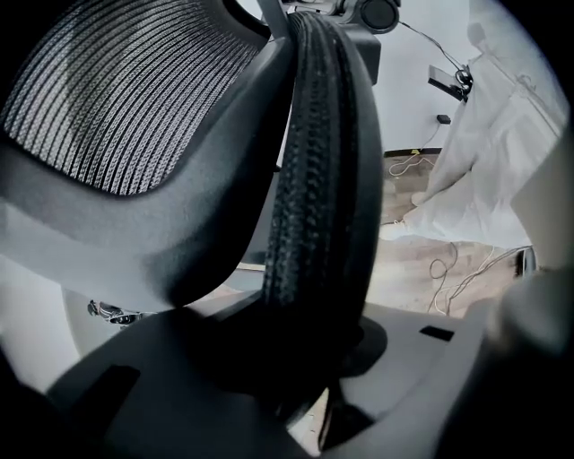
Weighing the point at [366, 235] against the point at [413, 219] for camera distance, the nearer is the point at [366, 235].
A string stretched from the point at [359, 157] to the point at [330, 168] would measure 1.9 centimetres.
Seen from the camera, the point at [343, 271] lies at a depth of 6.4 centimetres.
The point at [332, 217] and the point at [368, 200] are 2.2 centimetres apart.
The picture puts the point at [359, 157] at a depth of 6.2 centimetres.
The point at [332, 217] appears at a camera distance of 6.4 centimetres.
